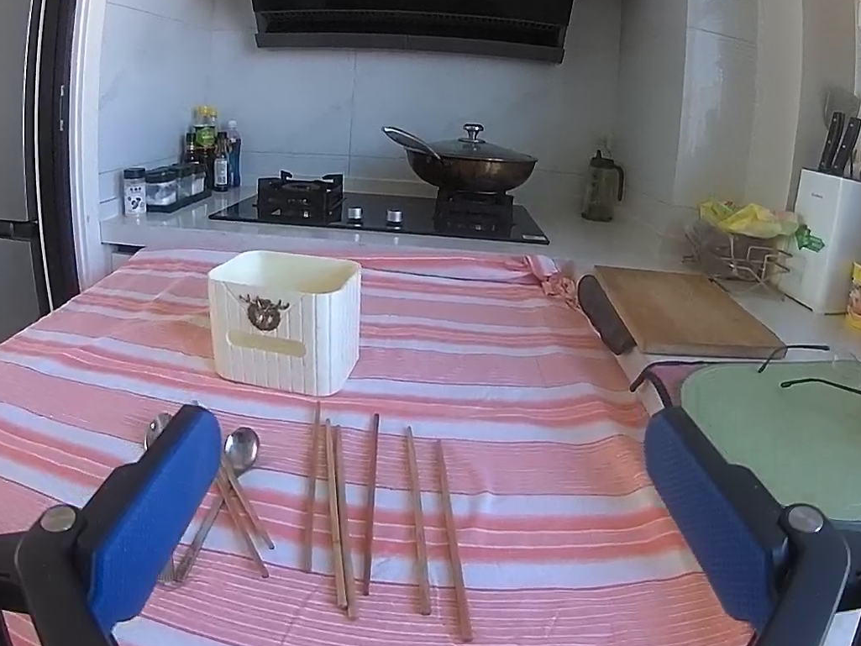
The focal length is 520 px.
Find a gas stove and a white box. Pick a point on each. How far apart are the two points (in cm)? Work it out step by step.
Gas stove: at (306, 202), depth ≈ 121.9 cm
White box: at (282, 312), depth ≈ 52.6 cm
Offset across the image ≈ 23.6 cm
Depth offset = 121.9 − 52.6 = 69.3 cm
Straight-line distance = √(offset across the image² + depth offset²) = √(23.6² + 69.3²) = 73.2 cm
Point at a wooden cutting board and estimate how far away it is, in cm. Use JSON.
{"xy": [670, 312], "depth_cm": 65.6}
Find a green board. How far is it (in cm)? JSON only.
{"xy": [819, 445], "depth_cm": 34.3}
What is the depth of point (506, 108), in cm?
146.4
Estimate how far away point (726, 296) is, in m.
0.733
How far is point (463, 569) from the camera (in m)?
0.329
